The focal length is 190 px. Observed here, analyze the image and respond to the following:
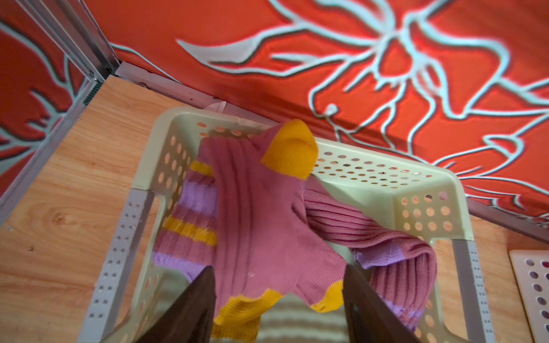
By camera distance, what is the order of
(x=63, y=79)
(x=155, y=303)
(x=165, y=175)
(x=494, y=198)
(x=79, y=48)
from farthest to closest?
(x=494, y=198), (x=63, y=79), (x=79, y=48), (x=155, y=303), (x=165, y=175)

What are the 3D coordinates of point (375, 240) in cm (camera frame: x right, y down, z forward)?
(10.6, 7.6, 20.8)

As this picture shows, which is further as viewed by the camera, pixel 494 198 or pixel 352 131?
pixel 494 198

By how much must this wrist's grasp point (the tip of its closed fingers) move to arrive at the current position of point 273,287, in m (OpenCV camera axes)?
(-0.004, 0.042, 0.061)

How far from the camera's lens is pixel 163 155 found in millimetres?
143

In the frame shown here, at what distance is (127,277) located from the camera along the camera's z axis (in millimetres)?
120

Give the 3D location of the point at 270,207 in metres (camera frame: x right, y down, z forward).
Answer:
(-0.006, 0.031, 0.149)

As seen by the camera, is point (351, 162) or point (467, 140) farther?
point (467, 140)

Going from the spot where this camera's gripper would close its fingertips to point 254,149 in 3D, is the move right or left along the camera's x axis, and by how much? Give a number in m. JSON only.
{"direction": "left", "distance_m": 0.019}

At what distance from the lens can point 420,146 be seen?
0.836 feet

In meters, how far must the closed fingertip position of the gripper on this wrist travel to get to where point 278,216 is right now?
0.058

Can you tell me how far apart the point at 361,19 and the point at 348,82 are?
0.057 meters

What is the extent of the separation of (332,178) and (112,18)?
0.964 ft

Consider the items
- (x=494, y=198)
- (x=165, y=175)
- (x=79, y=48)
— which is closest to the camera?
(x=165, y=175)

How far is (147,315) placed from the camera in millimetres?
159

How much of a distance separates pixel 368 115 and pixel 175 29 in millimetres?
227

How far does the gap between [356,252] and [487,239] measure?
251mm

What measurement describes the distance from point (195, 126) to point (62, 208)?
15.0 cm

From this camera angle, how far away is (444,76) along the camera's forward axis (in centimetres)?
16.9

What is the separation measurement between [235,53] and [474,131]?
0.272 meters

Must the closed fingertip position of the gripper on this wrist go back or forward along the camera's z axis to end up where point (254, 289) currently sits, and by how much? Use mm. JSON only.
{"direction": "forward", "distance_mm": 50}

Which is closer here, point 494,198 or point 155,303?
point 155,303

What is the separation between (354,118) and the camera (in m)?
0.240

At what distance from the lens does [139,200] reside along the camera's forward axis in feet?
0.410

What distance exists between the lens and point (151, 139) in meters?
0.139

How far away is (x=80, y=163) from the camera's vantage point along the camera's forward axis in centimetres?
19.4

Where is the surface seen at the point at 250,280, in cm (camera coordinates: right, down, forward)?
(-2.0, 7.9, 14.1)
